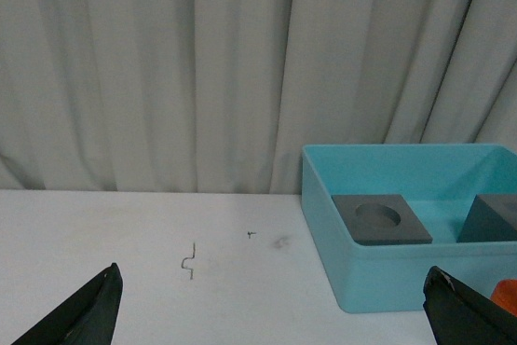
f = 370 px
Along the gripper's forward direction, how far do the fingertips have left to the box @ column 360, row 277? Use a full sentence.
Depth-wise, along the approach, the box @ column 360, row 277 lies in front of the fingers by 20.5 centimetres.
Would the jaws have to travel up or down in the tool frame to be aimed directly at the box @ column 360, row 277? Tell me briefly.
It's down in the gripper's frame.
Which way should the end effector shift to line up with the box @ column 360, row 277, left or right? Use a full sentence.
In this image, the box @ column 360, row 277 sits on the gripper's right.
